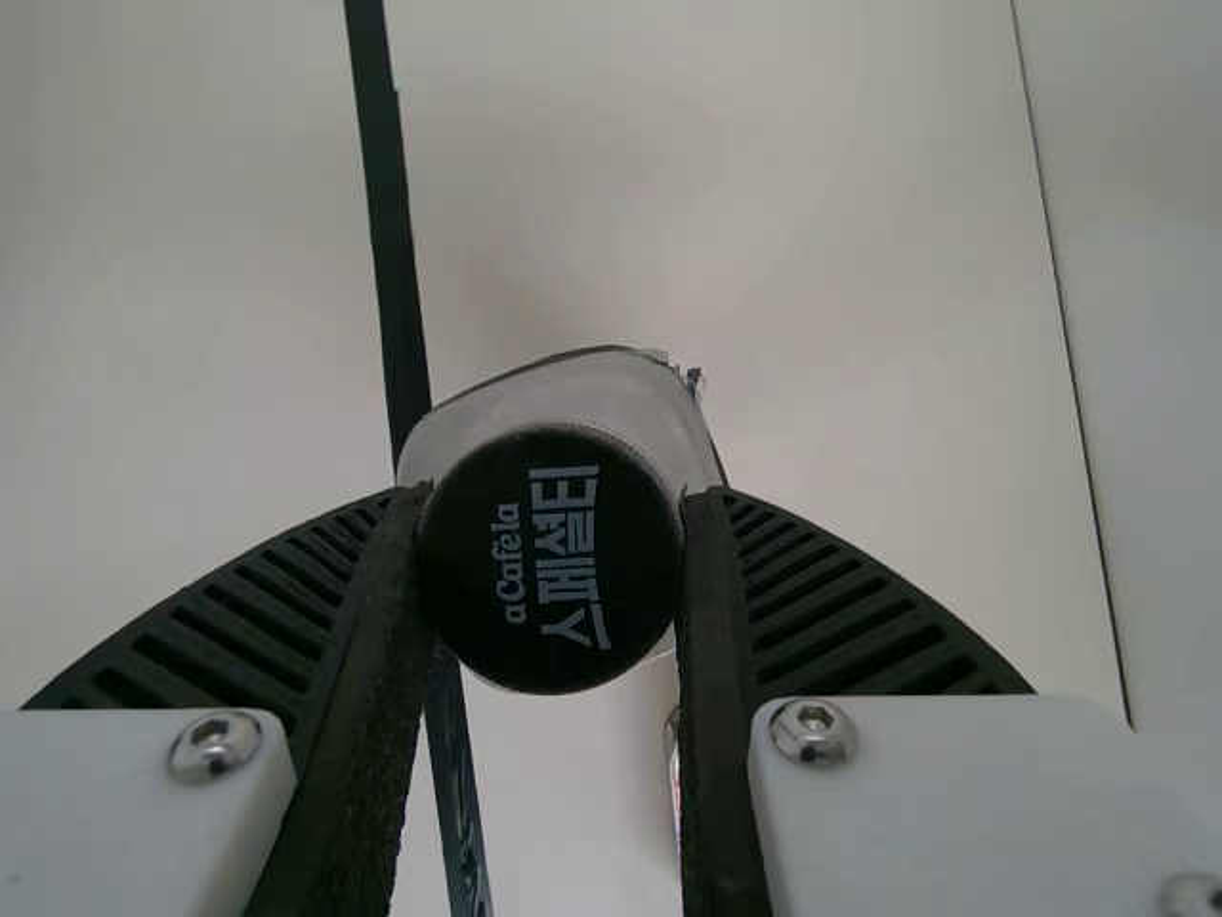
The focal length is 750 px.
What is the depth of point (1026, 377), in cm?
35.4
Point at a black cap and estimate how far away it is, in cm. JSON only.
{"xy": [548, 545], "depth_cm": 10.6}
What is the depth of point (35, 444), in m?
0.331
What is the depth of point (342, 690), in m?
0.077
